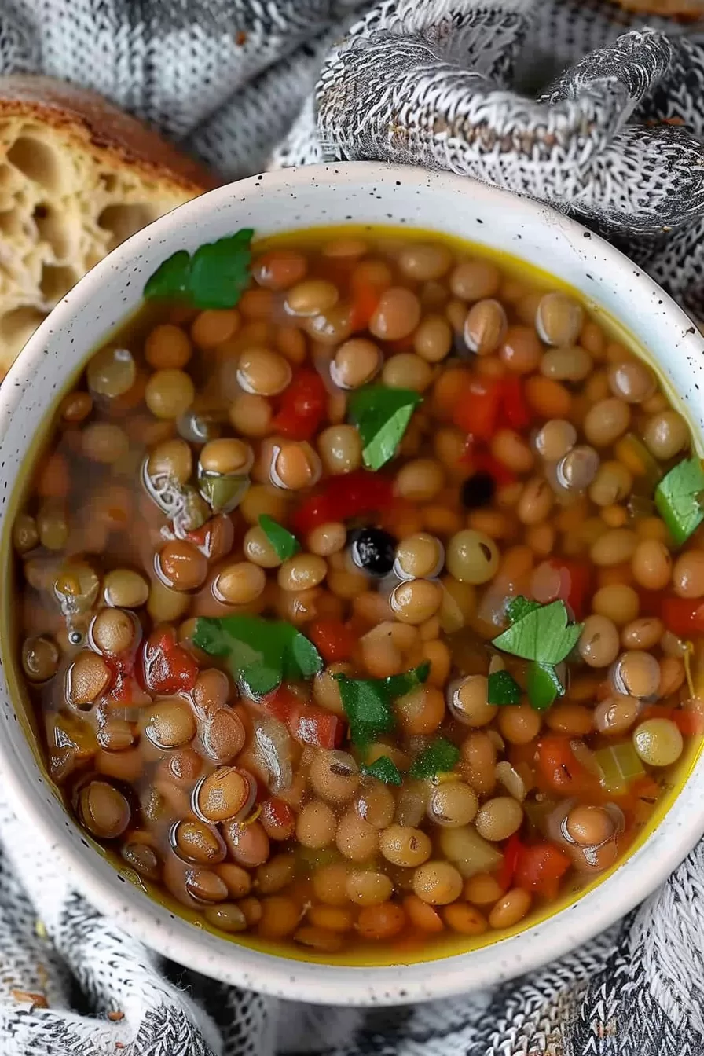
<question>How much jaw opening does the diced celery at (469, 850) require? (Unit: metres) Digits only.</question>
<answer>0.007</answer>
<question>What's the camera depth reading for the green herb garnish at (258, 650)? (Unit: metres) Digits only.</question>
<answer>0.297</answer>
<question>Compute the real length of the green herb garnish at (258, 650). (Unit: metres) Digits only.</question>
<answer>0.021</answer>
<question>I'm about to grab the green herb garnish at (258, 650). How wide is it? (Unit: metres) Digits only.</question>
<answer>0.012</answer>
